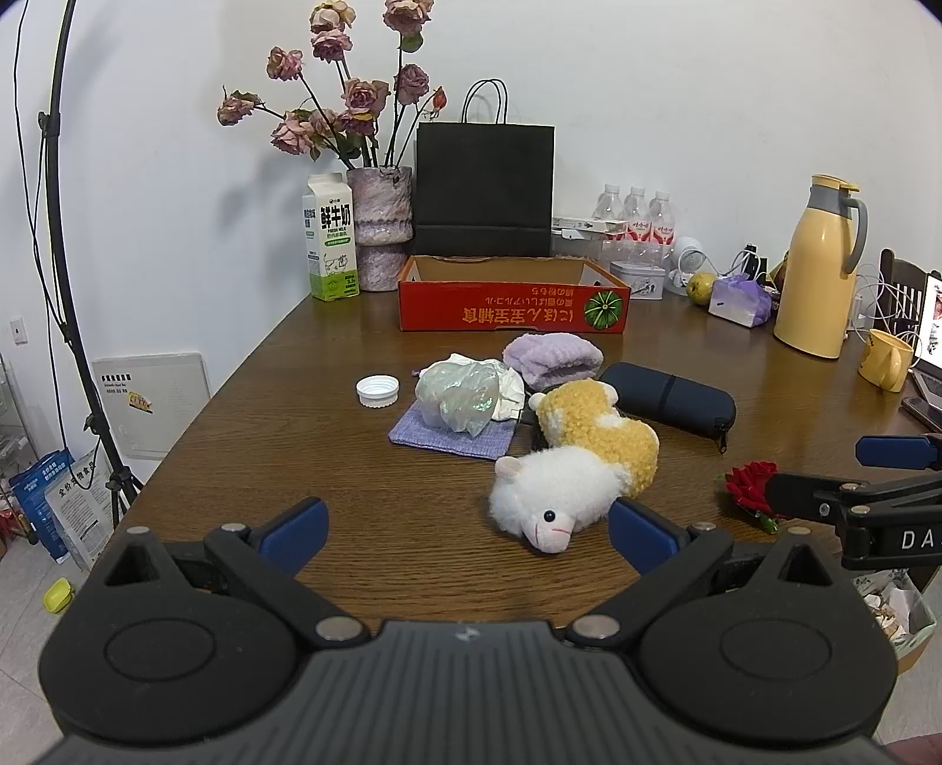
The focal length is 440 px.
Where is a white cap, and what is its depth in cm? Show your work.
Pixel: (377, 391)
Edge pixels: (357, 391), (398, 391)
Apparent size = 398 - 357 = 41 px
Real size ≈ 3.9 cm
Depth = focal length × real size / apparent size = 440 × 3.9 / 41 = 41.9 cm
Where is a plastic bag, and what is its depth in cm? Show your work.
Pixel: (456, 396)
Edge pixels: (416, 386), (496, 403)
Apparent size = √((496 - 416)² + (403 - 386)²) = 82 px
Real size ≈ 6.6 cm
Depth = focal length × real size / apparent size = 440 × 6.6 / 82 = 35.4 cm
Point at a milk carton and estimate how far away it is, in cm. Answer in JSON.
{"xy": [328, 200], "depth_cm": 69.2}
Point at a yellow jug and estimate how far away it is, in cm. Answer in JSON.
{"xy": [825, 253], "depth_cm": 51.6}
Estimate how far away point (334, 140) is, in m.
0.699
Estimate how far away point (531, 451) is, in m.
0.340
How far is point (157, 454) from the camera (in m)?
1.083
